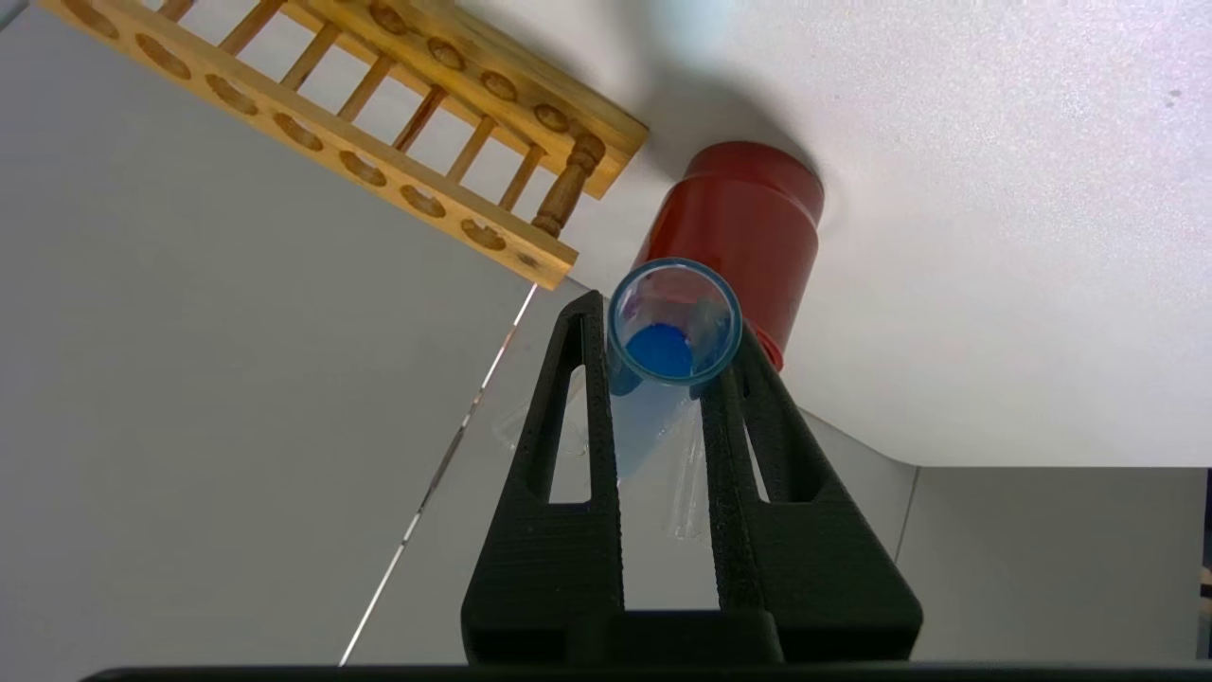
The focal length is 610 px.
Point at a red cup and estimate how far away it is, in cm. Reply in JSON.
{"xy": [739, 216], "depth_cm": 25.9}
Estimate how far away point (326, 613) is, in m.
0.405
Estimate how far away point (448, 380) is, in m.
0.458
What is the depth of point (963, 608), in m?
0.589
